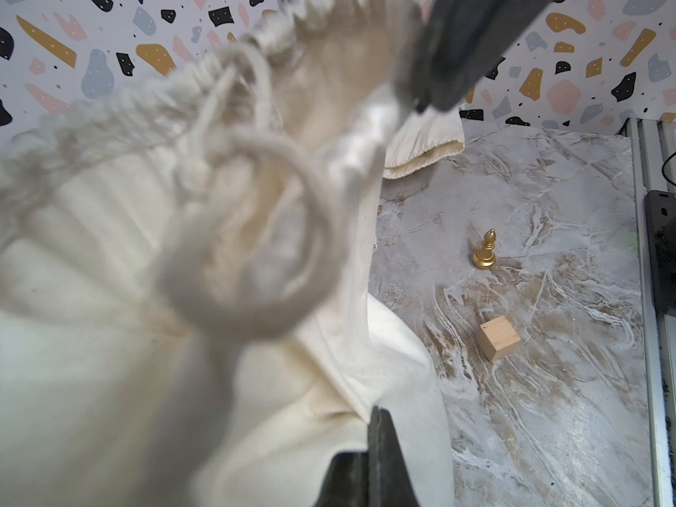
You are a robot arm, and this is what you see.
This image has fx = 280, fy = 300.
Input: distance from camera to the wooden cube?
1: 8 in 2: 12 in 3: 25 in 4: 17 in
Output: 2
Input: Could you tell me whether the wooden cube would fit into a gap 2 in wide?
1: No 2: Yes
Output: 2
